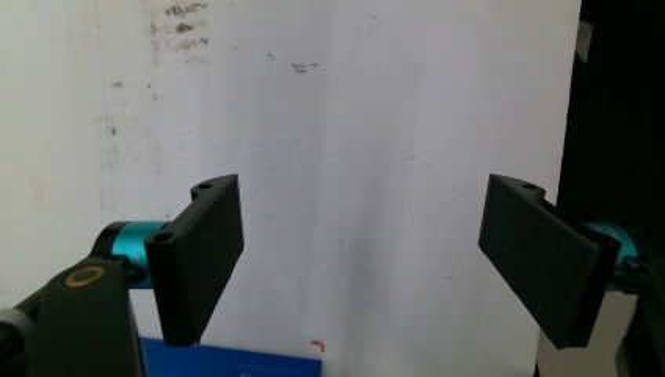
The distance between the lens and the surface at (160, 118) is 22.8 cm.
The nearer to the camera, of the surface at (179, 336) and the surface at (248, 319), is the surface at (179, 336).
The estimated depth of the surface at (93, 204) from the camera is 24.3 cm.
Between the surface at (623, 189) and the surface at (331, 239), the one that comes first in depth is the surface at (331, 239).
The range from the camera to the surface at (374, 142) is 21.5 cm.
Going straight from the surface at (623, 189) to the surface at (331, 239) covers 25.3 cm.
